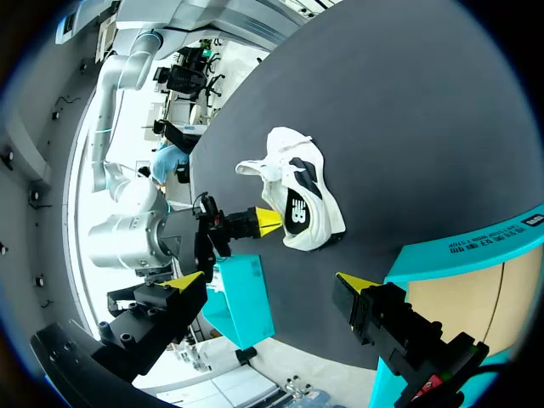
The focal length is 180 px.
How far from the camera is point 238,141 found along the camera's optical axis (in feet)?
2.02

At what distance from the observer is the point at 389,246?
0.859ft

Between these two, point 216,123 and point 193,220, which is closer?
point 193,220

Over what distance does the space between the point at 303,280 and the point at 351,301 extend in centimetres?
37.4

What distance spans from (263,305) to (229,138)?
2.038ft

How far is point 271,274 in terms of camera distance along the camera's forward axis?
0.51 m

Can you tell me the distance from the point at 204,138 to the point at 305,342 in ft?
3.37

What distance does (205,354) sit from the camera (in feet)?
6.52

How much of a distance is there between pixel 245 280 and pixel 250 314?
117 mm

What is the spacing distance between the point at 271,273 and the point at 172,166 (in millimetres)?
2279

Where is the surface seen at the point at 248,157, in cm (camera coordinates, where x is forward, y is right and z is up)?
(57.1, -7.1, 16.6)

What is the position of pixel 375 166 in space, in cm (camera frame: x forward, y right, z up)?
(27.7, 18.9, 7.6)

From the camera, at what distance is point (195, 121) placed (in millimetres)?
2243

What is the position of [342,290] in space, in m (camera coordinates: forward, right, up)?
(0.082, 0.038, -0.043)

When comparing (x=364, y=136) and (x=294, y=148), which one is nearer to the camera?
(x=364, y=136)

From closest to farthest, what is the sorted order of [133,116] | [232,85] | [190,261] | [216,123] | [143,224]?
[190,261] → [143,224] → [216,123] → [232,85] → [133,116]

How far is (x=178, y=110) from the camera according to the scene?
130.74 inches

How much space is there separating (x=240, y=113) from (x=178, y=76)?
2.52 meters

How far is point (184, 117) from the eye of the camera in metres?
3.41

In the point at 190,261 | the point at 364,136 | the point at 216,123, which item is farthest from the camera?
the point at 216,123

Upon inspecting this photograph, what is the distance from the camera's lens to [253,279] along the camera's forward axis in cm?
52.0

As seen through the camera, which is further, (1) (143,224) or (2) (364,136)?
(2) (364,136)

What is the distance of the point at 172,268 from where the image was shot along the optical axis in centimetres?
235.8
